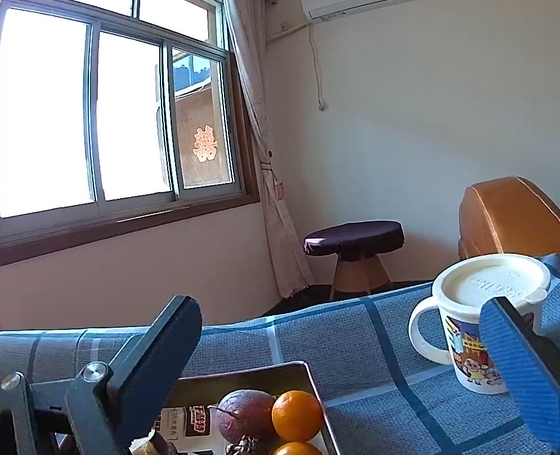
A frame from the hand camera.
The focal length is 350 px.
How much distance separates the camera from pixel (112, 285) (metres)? 1.357 m or so.
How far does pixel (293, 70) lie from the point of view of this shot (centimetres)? Around 246.1 cm.
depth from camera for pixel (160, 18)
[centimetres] Roughly 176.9 cm from the viewpoint.
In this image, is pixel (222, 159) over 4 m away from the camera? no
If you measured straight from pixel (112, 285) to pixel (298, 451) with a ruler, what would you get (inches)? I'd say 54.6 in.
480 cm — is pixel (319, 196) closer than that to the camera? yes
